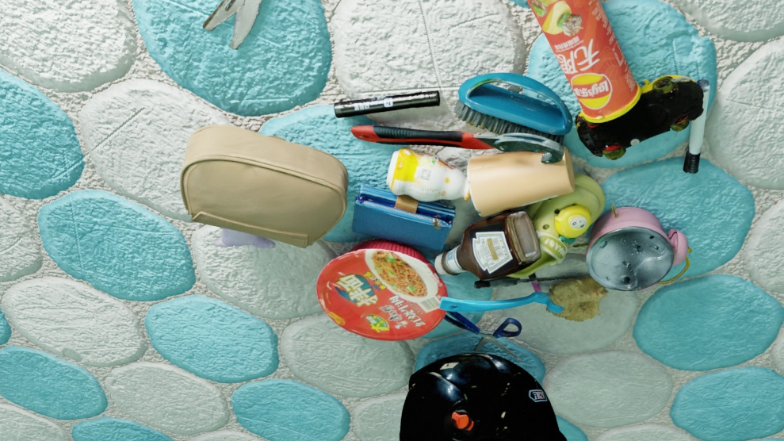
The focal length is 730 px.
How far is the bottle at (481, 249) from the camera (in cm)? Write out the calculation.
Edge pixels: (434, 266), (536, 232)
Actual size across the view ~ 14.5 cm
Size in the image = sqrt((536 - 434)**2 + (266 - 232)**2) = 108 px
Depth = focal length * actual size / size in the image = 730 * 14.5 / 108 = 98.0 cm
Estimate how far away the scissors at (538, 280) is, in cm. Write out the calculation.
Edge pixels: (473, 284), (589, 276)
Actual size across the view ~ 16.6 cm
Size in the image = sqrt((589 - 473)**2 + (284 - 276)**2) = 116 px
Depth = focal length * actual size / size in the image = 730 * 16.6 / 116 = 104.5 cm
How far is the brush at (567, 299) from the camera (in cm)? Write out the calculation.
Edge pixels: (440, 306), (607, 291)
Actual size across the view ~ 24.6 cm
Size in the image = sqrt((607 - 440)**2 + (306 - 291)**2) = 168 px
Depth = focal length * actual size / size in the image = 730 * 24.6 / 168 = 106.9 cm
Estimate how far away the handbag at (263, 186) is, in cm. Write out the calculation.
Edge pixels: (183, 166), (346, 205)
Actual size across the view ~ 21.6 cm
Size in the image = sqrt((346 - 183)**2 + (205 - 166)**2) = 168 px
Depth = focal length * actual size / size in the image = 730 * 21.6 / 168 = 93.9 cm
